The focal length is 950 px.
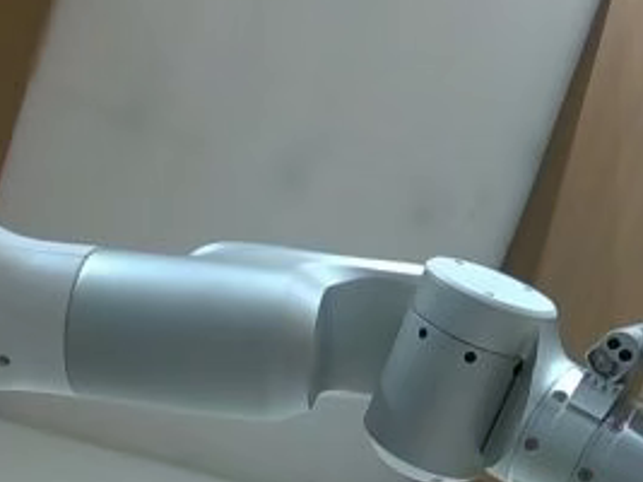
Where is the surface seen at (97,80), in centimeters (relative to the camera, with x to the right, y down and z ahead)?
(-21.9, -15.5, 91.6)

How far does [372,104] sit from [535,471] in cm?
65.3

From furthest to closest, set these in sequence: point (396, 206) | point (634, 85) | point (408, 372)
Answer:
point (396, 206), point (634, 85), point (408, 372)

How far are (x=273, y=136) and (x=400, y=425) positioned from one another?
600mm

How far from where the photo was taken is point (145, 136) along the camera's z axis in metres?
0.933

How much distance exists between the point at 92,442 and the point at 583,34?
2.166 feet

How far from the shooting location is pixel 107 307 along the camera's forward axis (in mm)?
408

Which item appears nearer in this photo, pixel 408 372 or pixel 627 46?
pixel 408 372

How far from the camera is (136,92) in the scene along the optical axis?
925 millimetres

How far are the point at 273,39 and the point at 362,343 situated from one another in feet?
1.954

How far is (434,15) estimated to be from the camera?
0.989 meters

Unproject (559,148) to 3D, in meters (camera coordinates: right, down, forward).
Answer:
(0.243, -0.094, 1.023)

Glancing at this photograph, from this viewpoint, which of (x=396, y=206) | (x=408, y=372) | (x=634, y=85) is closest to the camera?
(x=408, y=372)

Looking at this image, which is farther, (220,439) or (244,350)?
(220,439)

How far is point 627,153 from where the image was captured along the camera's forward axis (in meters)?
0.903

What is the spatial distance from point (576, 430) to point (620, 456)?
1.8 centimetres

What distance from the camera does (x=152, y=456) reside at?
962 millimetres

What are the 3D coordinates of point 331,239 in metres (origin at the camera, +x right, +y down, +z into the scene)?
(0.008, 0.000, 0.993)

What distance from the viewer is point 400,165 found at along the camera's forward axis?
1001 mm

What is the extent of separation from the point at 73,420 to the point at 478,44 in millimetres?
565

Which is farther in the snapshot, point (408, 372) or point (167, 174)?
point (167, 174)

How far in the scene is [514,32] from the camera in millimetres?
1014

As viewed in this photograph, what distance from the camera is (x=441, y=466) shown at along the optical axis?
0.396m
